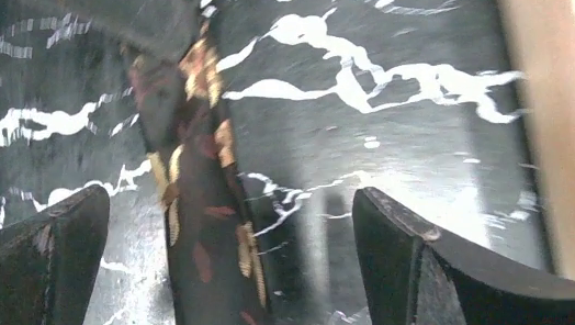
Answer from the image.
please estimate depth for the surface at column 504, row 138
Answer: The depth is 19.4 centimetres.
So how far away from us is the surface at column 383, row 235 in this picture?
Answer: The depth is 12.3 centimetres.
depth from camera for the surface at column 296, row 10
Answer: Approximately 20.3 centimetres.
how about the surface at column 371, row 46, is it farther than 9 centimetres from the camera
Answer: Yes
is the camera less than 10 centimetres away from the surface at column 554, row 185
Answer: No
